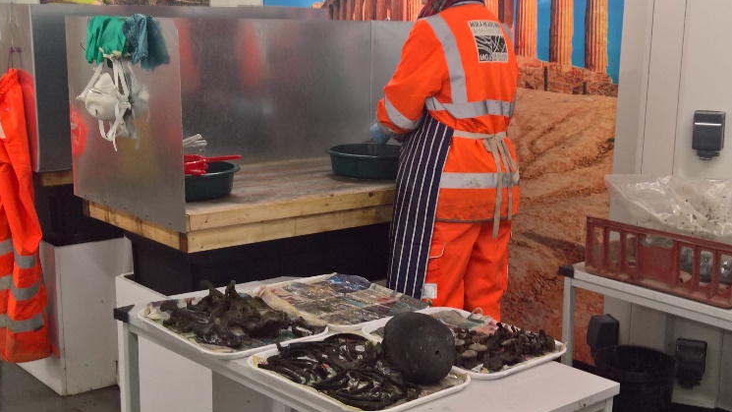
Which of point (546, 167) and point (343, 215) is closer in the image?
point (343, 215)

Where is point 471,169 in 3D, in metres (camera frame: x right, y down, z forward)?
(0.34, -0.12, 3.01)

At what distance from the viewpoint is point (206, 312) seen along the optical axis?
234cm

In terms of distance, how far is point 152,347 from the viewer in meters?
3.15

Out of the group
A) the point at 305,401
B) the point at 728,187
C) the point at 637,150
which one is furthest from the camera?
the point at 637,150

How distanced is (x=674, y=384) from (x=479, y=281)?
95cm

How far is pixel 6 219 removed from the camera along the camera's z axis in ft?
11.7

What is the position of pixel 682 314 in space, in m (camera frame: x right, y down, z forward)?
(0.93, 0.32, 2.70)

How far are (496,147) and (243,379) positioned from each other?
1345 millimetres

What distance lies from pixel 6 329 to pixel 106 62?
128cm

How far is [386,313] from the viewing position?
7.80 feet

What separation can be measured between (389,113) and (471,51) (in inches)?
13.4

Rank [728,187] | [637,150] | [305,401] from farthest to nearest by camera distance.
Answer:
[637,150]
[728,187]
[305,401]

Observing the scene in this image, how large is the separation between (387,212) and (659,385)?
1128 mm

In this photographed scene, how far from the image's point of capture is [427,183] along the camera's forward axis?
3.01m

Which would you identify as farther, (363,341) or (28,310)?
(28,310)

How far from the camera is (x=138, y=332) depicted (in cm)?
242

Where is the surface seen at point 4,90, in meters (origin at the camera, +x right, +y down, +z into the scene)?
(-1.37, -0.43, 3.55)

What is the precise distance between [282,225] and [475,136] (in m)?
0.69

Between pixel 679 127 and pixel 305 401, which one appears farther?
pixel 679 127

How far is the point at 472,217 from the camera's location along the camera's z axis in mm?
3036

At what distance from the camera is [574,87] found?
387 cm

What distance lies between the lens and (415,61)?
2984mm
